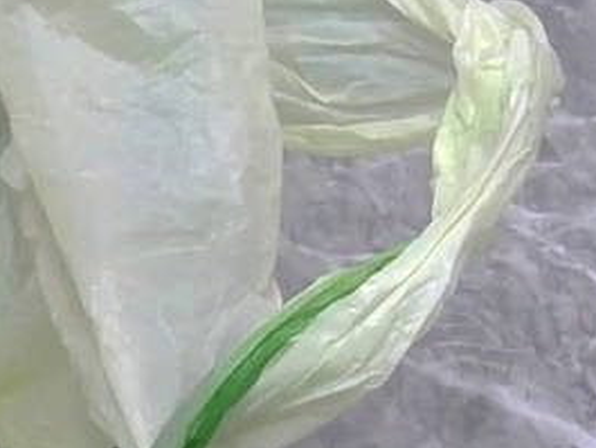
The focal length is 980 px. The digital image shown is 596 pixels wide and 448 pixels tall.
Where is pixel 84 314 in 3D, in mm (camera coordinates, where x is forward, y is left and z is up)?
(137, 31, -13)

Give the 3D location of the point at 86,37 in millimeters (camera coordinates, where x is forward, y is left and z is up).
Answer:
(157, 34, 29)

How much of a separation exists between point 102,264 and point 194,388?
0.079 feet

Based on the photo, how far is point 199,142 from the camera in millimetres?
150

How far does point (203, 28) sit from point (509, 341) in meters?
0.228

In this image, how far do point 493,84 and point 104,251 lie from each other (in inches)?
2.41

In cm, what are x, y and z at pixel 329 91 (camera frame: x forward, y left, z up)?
(17.8, -0.5, 2.3)

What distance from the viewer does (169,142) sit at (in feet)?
0.490

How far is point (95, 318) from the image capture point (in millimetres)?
133

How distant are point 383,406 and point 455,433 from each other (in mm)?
27

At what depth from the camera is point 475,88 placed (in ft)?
0.491

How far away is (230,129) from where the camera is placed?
0.152 meters

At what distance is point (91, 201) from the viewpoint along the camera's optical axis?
142 millimetres

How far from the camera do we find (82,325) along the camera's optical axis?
13.7 cm

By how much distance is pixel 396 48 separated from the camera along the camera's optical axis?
0.173 metres

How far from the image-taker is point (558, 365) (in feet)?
1.159

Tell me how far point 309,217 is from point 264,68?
205mm
